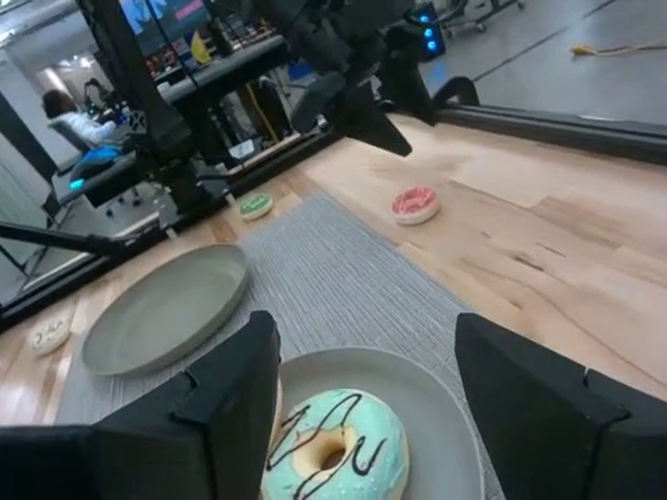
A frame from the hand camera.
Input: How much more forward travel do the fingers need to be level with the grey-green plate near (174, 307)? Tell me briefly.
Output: Looks like 0.346 m.
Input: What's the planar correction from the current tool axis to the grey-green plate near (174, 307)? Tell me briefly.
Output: Shift 0.177 m to the left and 0.175 m down.
